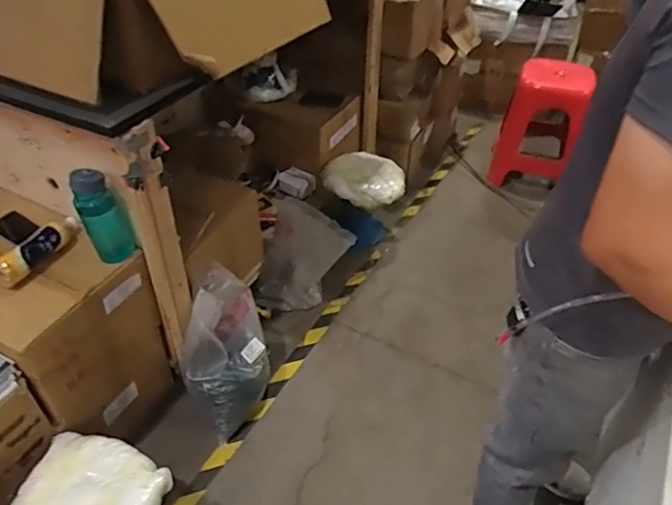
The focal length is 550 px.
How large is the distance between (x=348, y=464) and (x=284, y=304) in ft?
2.157

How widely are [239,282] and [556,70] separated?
181.7 centimetres

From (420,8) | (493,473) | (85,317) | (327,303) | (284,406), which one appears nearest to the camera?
(493,473)

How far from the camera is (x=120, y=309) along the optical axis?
4.327 ft

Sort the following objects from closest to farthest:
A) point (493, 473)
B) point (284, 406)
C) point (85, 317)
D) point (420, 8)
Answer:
point (493, 473) < point (85, 317) < point (284, 406) < point (420, 8)

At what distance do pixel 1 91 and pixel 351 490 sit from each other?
1.246 metres

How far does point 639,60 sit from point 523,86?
6.454 feet

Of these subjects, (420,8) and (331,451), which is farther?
(420,8)

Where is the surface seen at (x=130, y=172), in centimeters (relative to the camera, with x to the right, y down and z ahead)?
(-42.2, -16.4, 113.5)

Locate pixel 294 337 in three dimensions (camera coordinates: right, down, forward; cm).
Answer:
(-13.9, 28.7, 185.4)

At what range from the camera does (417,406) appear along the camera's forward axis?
1.547m

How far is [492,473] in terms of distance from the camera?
1.078 meters

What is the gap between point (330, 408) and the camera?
1607 mm

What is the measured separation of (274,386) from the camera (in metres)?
1.723

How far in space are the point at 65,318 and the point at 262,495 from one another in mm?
676

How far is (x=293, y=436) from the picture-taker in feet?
5.080

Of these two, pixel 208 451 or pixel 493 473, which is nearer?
pixel 493 473

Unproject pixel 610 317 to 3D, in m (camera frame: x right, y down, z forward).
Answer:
(0.390, 0.092, 0.784)

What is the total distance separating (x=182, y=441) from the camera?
1538 mm

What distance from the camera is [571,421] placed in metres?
0.886

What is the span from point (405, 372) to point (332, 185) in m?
0.792

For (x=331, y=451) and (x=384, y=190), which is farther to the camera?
(x=384, y=190)

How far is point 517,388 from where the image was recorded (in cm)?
95.9
